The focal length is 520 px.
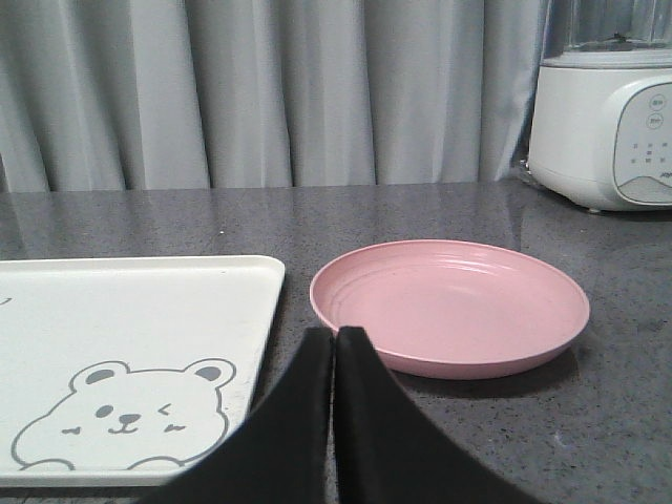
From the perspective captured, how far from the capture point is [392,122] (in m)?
0.79

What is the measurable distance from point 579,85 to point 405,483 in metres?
0.62

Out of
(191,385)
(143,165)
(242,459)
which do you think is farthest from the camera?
(143,165)

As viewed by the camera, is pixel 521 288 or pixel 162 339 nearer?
pixel 162 339

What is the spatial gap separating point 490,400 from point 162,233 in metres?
0.44

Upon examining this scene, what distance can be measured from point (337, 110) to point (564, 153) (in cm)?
31.9

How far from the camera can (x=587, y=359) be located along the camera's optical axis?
0.35 metres

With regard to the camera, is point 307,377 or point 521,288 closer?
point 307,377

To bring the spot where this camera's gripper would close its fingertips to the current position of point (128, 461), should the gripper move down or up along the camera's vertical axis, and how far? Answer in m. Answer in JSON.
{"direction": "down", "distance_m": 0.086}

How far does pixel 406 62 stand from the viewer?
755 millimetres

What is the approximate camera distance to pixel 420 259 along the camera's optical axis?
1.561ft

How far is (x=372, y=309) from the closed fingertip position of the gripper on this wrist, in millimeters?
290

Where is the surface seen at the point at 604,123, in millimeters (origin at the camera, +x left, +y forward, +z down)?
(-290, 567, -122)

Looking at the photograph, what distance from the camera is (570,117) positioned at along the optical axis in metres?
0.61

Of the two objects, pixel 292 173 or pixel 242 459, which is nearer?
pixel 242 459

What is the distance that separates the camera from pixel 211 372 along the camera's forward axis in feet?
1.12

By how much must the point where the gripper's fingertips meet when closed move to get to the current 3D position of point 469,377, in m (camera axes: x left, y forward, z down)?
(-0.080, 0.190, 0.054)

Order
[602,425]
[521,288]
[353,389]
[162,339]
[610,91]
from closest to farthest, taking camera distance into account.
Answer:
[353,389]
[602,425]
[162,339]
[521,288]
[610,91]

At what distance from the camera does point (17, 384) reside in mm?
337

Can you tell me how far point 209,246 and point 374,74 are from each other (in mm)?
364

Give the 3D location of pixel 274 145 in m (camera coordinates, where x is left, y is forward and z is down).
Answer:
(0.092, 0.785, -0.137)

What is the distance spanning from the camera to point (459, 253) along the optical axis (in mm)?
474

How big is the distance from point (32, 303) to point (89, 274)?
61 mm

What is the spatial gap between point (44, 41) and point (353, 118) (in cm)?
45.8

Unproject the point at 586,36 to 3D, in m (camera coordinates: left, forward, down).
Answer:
(-0.331, 0.694, -0.265)

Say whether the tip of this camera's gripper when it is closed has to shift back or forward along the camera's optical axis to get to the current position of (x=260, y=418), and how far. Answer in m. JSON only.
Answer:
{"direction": "back", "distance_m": 0.042}

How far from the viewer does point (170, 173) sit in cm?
80.5
